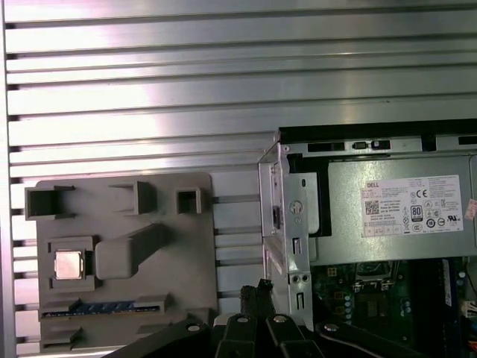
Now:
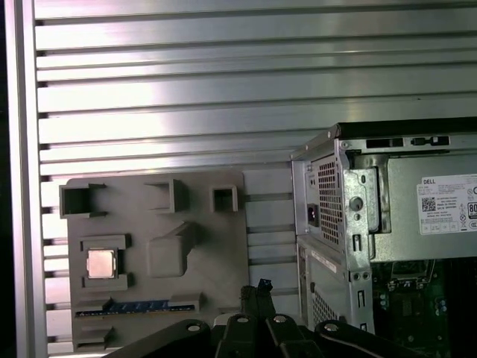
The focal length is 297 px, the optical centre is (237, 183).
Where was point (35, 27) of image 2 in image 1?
[5, 31]
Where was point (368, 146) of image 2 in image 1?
[310, 150]
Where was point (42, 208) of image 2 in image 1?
[12, 210]
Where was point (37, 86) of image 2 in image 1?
[7, 89]
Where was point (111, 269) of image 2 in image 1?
[78, 270]
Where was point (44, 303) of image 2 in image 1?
[13, 304]
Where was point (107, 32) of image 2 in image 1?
[77, 35]
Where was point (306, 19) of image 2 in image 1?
[275, 23]
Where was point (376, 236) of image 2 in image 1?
[319, 239]
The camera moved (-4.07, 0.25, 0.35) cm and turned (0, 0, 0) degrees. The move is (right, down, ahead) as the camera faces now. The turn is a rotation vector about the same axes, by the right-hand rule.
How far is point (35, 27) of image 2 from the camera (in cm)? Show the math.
Match in image 1: (5, 31)
Lens distortion: small
With the camera's turn undone = (5, 31) rotated by (0, 0, 0) degrees = (5, 31)
Parallax in x = 5 − 35 = -30 px
Pixels from centre = 5 − 237 = -232 px
Depth = (focal length × move right − pixels from centre × move ahead) ÷ parallax = (297 × (-4.07) − (-232) × 0.35) ÷ (-30) = (-1208.79 − (-81.2)) ÷ (-30) = -1127.59 ÷ (-30) = 37.6 cm
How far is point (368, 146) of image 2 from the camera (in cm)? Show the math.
Match in image 1: (310, 150)
Lens distortion: small
With the camera's turn undone = (310, 150) rotated by (0, 0, 0) degrees = (310, 150)
Parallax in x = 310 − 368 = -58 px
Pixels from centre = 310 − 237 = 73 px
Depth = (focal length × move right − pixels from centre × move ahead) ÷ parallax = (297 × (-4.07) − 73 × 0.35) ÷ (-58) = (-1208.79 − 25.55) ÷ (-58) = -1234.34 ÷ (-58) = 21.3 cm
